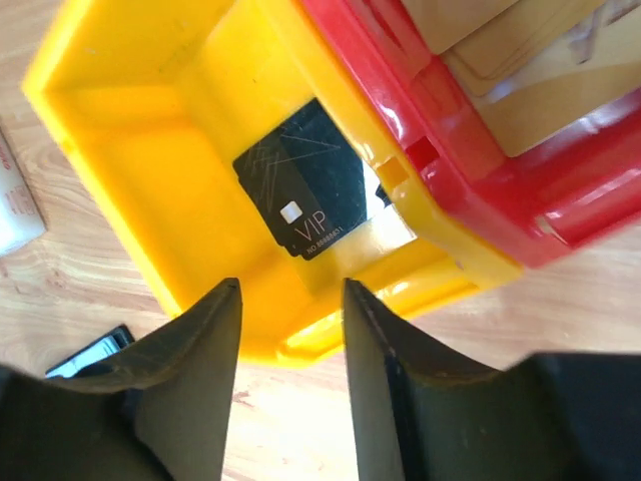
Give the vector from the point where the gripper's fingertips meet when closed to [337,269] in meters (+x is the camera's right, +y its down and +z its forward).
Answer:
(0.025, -0.002, 0.077)

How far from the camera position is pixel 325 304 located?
217mm

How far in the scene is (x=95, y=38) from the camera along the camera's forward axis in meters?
0.163

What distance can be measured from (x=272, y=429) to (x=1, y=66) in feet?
1.074

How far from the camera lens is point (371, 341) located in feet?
0.301

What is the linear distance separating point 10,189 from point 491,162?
34.3 centimetres

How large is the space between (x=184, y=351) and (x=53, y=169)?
0.967 ft

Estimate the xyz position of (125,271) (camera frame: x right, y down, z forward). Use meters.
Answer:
(-0.143, 0.022, 0.306)

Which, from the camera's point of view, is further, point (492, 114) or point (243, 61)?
point (243, 61)

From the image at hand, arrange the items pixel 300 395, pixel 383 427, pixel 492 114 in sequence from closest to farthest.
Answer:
pixel 383 427
pixel 492 114
pixel 300 395

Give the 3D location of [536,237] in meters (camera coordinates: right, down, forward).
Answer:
(0.065, -0.001, 0.133)

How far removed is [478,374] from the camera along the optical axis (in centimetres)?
7.3

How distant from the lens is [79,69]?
0.173 meters

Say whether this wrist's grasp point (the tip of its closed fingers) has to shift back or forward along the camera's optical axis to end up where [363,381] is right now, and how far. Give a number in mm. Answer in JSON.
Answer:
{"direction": "back", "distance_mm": 47}

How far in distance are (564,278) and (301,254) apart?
12.0 cm

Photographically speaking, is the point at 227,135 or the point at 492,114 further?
the point at 227,135

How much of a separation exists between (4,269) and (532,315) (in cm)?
44.0

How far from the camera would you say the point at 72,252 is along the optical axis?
329mm

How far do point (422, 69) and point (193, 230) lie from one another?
12.1 centimetres

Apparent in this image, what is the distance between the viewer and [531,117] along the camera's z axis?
0.163m

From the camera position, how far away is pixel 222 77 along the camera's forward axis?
22.0cm

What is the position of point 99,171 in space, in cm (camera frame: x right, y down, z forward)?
(-9.3, -2.9, 17.4)

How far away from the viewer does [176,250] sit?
0.187m

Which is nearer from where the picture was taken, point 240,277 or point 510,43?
point 510,43

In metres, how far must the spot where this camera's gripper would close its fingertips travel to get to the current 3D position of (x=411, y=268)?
0.056

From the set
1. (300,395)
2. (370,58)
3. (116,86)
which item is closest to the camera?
(370,58)

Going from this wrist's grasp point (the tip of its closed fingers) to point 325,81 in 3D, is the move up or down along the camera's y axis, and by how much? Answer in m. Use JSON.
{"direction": "up", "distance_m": 0.061}
